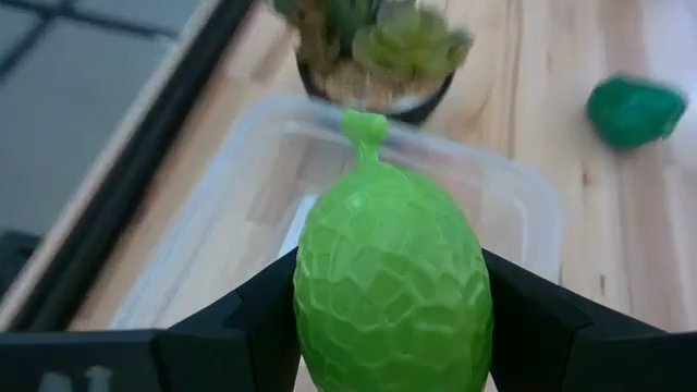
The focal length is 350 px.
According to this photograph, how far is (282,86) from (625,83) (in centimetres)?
25.6

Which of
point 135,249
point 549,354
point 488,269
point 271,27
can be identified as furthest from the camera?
point 271,27

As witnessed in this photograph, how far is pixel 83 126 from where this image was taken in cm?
130.7

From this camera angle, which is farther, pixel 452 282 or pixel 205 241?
pixel 205 241

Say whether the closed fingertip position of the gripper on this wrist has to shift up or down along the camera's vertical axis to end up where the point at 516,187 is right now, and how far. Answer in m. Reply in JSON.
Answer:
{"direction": "up", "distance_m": 0.025}

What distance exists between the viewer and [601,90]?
0.263 meters

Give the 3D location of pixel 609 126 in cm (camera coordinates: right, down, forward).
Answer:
(18.9, -5.3, 25.6)

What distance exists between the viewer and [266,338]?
2.68 inches

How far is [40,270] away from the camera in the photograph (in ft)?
0.670

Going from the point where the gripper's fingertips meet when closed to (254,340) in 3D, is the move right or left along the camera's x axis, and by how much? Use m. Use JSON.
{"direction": "left", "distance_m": 0.027}

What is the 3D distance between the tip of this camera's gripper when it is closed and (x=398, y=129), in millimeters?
97

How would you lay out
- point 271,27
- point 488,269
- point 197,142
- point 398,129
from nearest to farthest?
point 488,269, point 398,129, point 197,142, point 271,27

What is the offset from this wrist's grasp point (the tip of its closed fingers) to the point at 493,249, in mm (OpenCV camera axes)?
(84, 14, 122)

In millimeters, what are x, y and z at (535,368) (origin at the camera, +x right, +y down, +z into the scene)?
(36, 33, 68)

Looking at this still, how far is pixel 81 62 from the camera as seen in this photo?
1459mm

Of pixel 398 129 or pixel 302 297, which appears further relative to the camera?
pixel 398 129

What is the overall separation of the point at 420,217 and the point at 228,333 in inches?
1.65

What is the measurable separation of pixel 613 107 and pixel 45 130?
1.709 m

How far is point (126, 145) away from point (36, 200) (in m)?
1.301

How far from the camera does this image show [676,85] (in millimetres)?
298

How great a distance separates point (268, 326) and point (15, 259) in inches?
23.06

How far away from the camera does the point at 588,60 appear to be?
30.9 centimetres

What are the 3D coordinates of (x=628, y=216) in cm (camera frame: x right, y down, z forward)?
(19.4, 1.1, 24.4)

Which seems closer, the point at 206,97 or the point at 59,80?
the point at 206,97

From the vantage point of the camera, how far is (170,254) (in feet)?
0.519

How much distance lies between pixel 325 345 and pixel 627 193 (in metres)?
0.276

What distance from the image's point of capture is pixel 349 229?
7.3 centimetres
